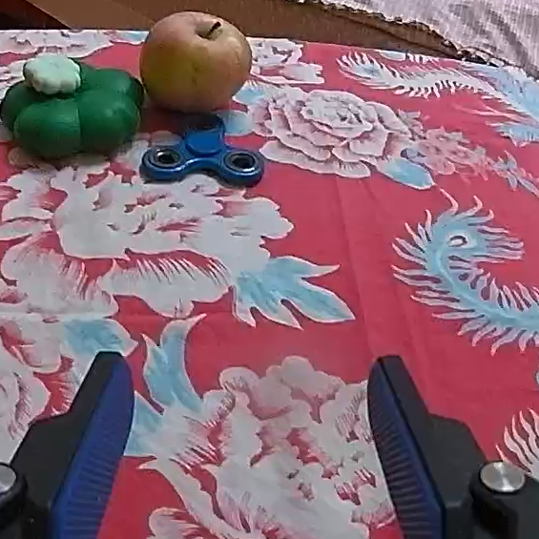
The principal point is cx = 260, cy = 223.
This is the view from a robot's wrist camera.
Operator: Report x, y, z in mm for the apple, relative to the camera, with axes x right, y down, z forward.
Robot: [-37, -98, 359]
